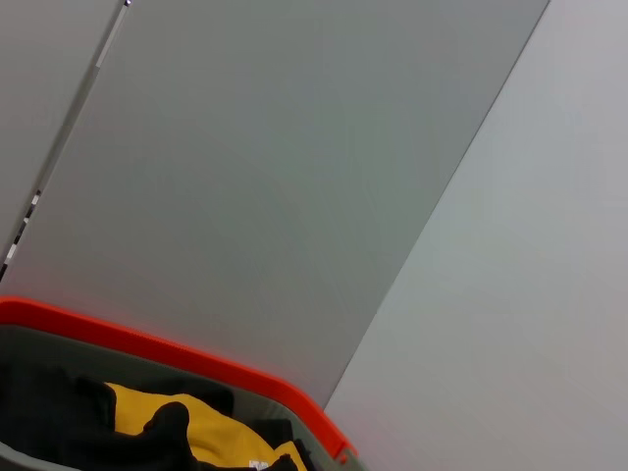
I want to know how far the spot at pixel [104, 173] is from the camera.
The depth is 555 mm.

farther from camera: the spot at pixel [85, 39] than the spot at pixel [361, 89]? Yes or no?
No

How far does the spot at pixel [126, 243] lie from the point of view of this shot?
It's 583 mm away.

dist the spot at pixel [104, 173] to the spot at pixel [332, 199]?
Roughly 232 mm in a straight line.

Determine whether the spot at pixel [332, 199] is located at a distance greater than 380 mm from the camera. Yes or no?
Yes

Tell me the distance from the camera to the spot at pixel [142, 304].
610 mm or so.

